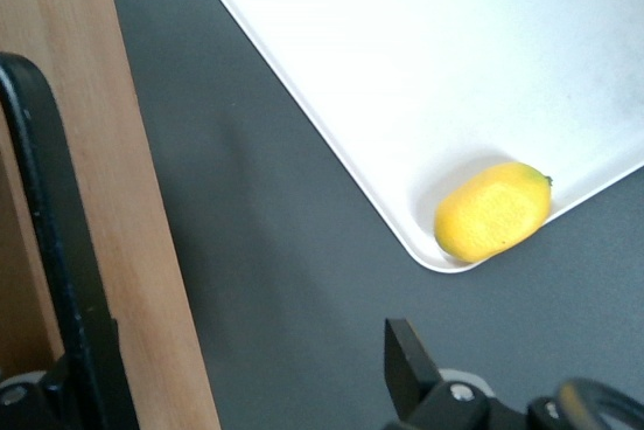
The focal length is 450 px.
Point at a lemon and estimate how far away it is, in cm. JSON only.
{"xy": [502, 203], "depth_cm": 29.7}
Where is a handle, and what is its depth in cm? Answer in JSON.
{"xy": [18, 81], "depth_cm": 10.8}
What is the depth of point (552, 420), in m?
0.09
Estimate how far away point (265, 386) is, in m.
0.41
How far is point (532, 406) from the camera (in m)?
0.09
